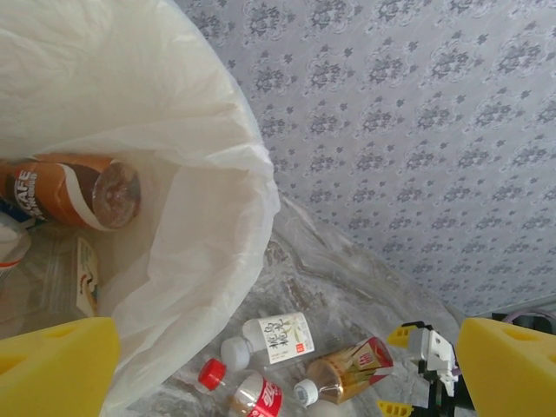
Input: What up/down adjustment of the end effector, in its own frame, centers it on the white-topped bottle at <274, 342> (meters)? Roughly is fine. Answer in a sentence.
Output: Nudge it 0.28 meters down.
Input: In the approach direction, what's the distance between the fingertips and the white-topped bottle at <274, 342> (meters)? Roughly is fine. Tell me briefly.
Output: Roughly 0.26 meters.
Input: Quick one: is the white-topped bottle at <274, 342> leftward of the tool tip?
Output: yes
